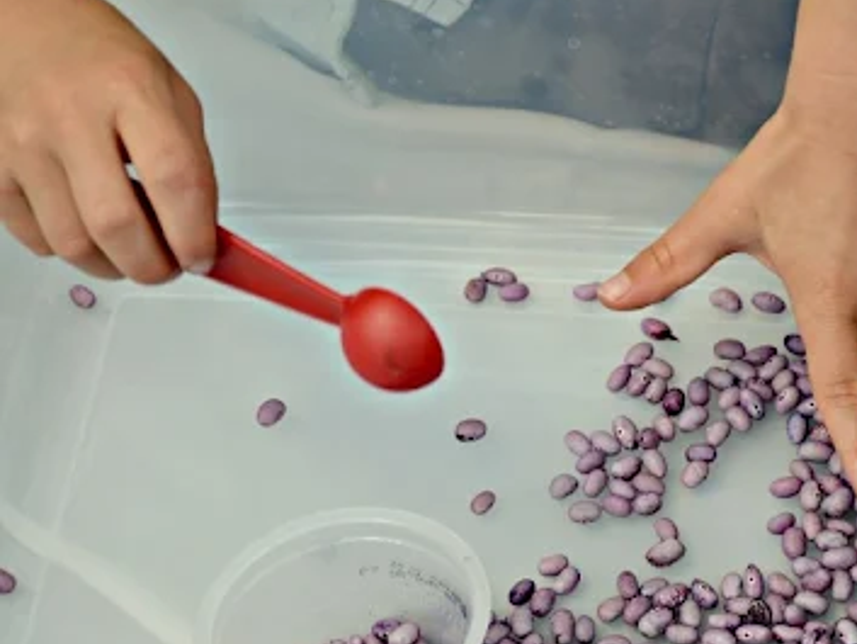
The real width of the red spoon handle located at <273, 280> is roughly 10 mm.
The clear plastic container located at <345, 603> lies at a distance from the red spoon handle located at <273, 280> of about 106 mm.
